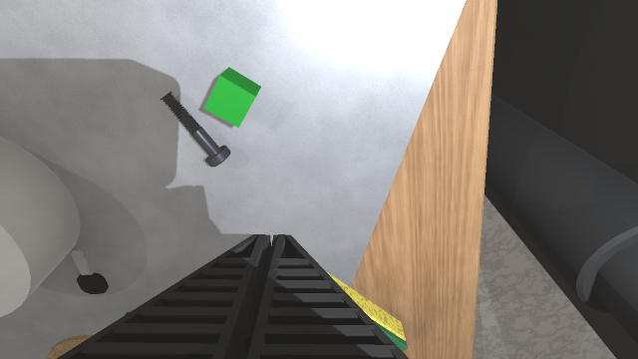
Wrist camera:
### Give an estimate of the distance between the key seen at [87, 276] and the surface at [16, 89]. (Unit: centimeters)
I'd say 14cm.

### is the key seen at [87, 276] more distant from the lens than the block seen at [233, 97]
Yep.

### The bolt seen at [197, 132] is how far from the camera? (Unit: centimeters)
About 19cm.

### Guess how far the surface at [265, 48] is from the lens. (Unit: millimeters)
Roughly 181mm.

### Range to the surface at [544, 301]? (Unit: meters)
Looks like 1.44m.

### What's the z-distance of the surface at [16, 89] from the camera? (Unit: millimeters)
Roughly 191mm from the viewpoint.

